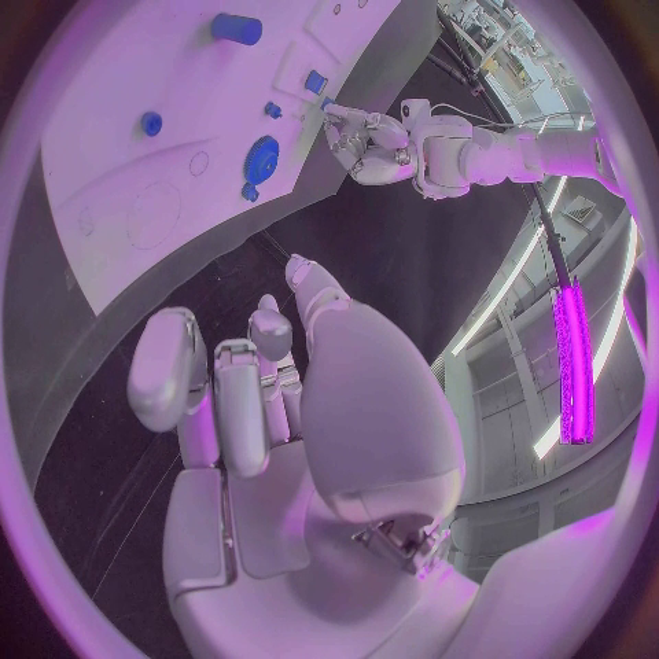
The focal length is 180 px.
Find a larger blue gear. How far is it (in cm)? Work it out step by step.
Pixel: (261, 158)
Endpoints: (261, 137), (261, 181)
Apparent span = 181 - 137 = 44 px
True span ≈ 5.0 cm
Distance from the camera = focal length * true span / apparent span = 180 * 5.0 / 44 = 20.5 cm
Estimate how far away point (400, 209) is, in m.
0.834
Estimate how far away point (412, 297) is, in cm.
101.1
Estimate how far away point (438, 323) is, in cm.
103.9
